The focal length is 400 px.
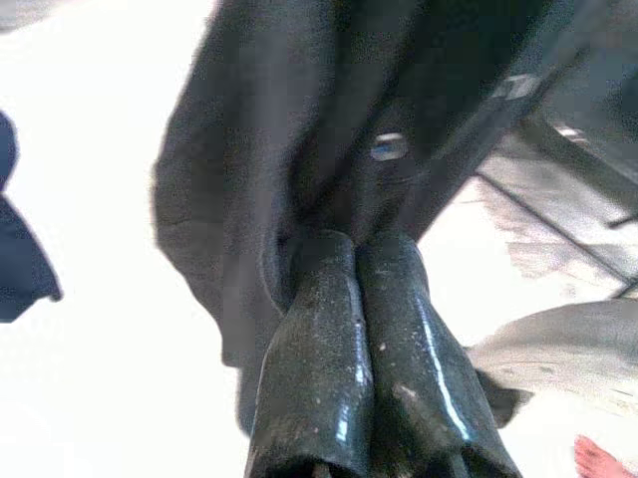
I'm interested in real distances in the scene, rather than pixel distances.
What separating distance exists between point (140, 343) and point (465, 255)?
0.720 metres

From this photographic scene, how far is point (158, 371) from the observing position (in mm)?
698

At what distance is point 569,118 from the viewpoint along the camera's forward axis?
828 millimetres

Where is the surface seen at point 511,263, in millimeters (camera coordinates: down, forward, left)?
(51, 973, -461)

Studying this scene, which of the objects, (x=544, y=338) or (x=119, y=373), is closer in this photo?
(x=544, y=338)

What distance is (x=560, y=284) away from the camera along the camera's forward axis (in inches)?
38.57

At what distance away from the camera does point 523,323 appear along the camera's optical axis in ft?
1.218

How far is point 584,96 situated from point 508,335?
2.351ft

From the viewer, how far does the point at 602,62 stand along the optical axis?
86.9 cm

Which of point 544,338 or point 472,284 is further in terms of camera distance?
point 472,284

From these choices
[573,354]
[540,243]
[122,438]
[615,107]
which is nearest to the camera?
[573,354]

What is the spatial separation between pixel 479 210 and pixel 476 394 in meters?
1.047

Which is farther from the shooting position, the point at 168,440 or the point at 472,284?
the point at 472,284

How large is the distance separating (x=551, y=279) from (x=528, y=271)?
0.205ft

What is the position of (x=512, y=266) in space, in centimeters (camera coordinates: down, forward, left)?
(5.8, 97.1, -46.2)

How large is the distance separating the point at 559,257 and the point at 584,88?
406 mm

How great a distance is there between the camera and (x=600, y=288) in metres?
1.005

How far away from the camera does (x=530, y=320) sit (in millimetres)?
367

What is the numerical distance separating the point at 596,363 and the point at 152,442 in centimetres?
63.7

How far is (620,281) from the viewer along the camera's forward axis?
1.004 metres

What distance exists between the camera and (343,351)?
0.058 meters

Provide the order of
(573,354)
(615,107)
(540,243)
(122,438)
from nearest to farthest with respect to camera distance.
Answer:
1. (573,354)
2. (122,438)
3. (615,107)
4. (540,243)

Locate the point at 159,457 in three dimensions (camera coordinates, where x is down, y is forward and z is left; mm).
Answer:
(346, 641, 261)
